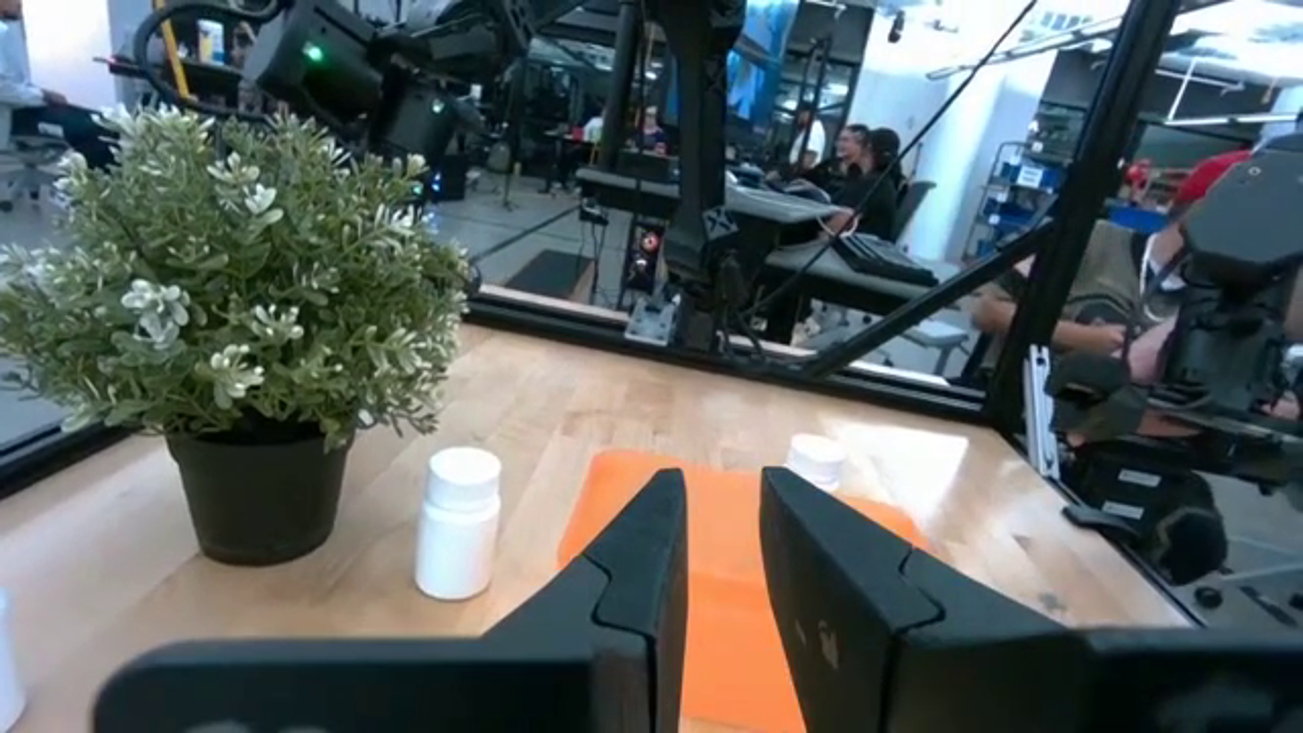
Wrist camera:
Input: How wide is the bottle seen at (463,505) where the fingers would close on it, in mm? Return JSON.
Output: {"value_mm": 37}
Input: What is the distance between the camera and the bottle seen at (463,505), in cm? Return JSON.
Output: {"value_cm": 31}
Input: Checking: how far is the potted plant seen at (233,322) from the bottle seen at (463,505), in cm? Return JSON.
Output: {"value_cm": 13}
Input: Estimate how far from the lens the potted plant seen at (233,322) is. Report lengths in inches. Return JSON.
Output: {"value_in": 10}
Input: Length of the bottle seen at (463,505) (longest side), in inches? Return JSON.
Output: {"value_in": 3}
